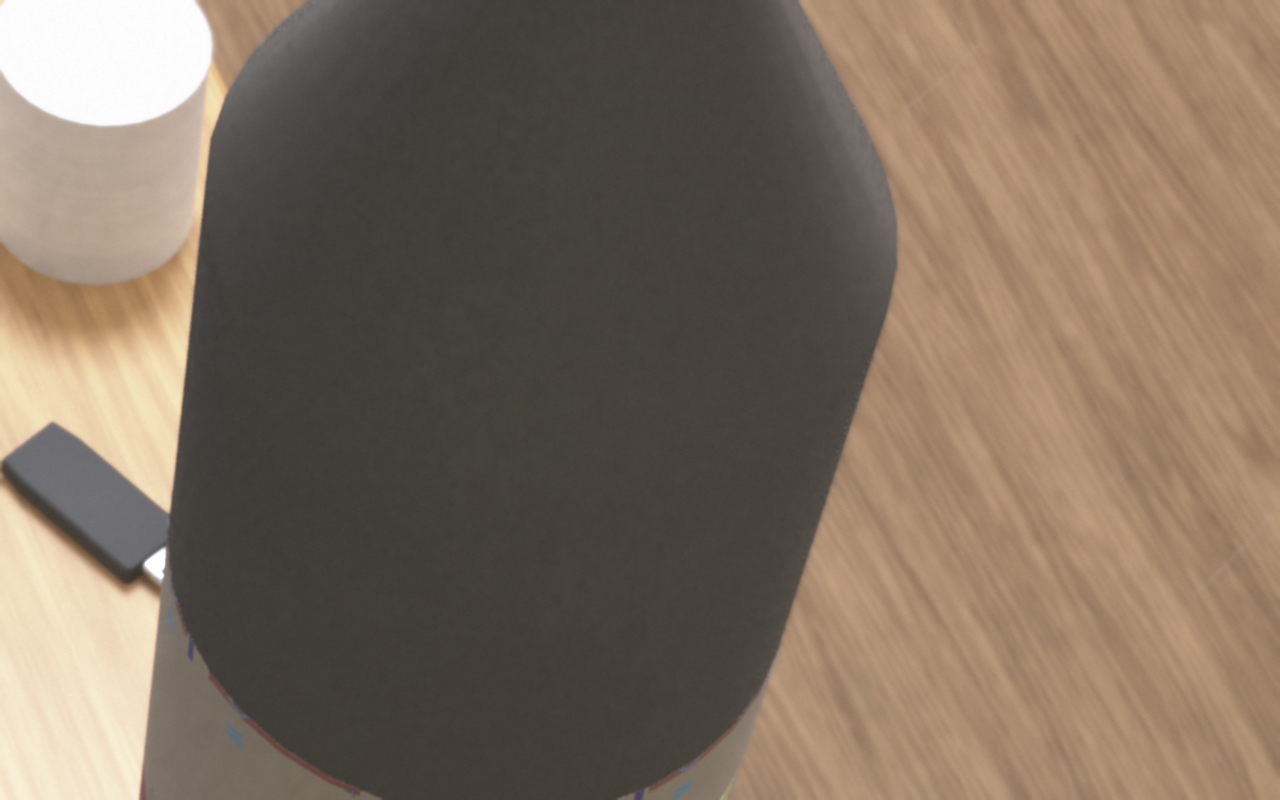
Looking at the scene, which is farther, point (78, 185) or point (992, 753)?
point (992, 753)

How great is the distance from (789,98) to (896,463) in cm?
144.8

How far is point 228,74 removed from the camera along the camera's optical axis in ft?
6.631

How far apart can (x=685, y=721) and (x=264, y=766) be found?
59mm

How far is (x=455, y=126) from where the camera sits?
0.490m

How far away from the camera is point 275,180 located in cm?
51.1

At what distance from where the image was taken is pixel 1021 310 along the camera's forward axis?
2008mm

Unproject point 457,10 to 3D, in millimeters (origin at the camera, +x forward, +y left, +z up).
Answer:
(488, 21, 45)

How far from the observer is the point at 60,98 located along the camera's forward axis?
2.522 ft

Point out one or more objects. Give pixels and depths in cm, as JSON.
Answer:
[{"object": "cylinder", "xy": [100, 133], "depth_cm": 76.8}]

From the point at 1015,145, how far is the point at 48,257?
130.8 cm

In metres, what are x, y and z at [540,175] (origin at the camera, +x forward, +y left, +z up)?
(0.489, 0.012, 0.026)

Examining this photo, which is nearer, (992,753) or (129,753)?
(129,753)

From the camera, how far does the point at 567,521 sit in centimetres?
51.1

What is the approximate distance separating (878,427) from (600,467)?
1.454m

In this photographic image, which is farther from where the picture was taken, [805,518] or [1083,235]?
[1083,235]

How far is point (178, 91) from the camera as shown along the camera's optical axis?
774mm

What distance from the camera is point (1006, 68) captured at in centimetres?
209.9
